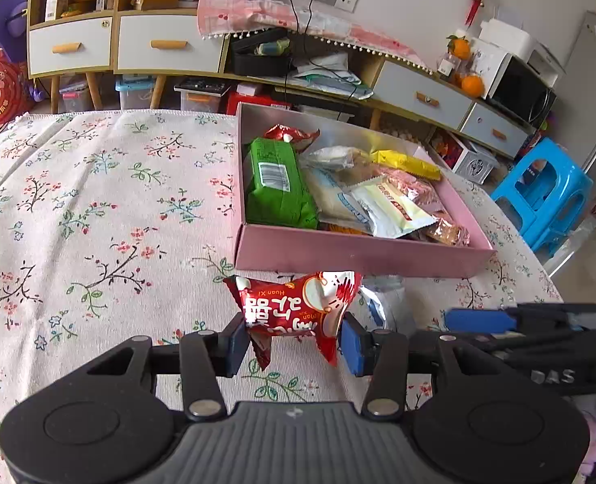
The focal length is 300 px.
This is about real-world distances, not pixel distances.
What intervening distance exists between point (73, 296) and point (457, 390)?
210mm

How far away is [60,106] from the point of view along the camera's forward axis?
815mm

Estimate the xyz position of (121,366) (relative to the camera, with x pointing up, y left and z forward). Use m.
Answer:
(-0.039, 0.055, 0.077)

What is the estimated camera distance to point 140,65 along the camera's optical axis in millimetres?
776

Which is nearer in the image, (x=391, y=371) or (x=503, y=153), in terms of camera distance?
(x=391, y=371)

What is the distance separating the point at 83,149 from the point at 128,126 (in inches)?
2.52

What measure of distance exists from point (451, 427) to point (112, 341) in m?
0.176

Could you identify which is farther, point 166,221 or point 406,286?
point 406,286

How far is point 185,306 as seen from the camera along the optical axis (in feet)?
0.592

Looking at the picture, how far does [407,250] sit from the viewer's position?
225mm

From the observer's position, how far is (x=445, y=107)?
1057 mm

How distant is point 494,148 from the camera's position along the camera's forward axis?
4.019ft

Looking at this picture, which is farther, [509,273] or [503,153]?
[503,153]

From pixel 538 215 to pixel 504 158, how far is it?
0.449 m

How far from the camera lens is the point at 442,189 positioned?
0.339m

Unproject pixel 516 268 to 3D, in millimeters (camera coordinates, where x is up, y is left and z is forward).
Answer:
(-34, -302, 335)

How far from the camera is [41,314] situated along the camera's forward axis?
0.138m

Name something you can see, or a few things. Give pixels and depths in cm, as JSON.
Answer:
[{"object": "red snack packet", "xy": [296, 311], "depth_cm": 13.6}, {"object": "pink box", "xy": [357, 254], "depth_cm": 21.8}, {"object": "flowered table", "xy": [73, 225], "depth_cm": 19.0}, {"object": "green pack", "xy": [278, 185], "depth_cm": 21.6}, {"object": "yellow bar", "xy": [408, 165], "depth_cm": 31.5}]
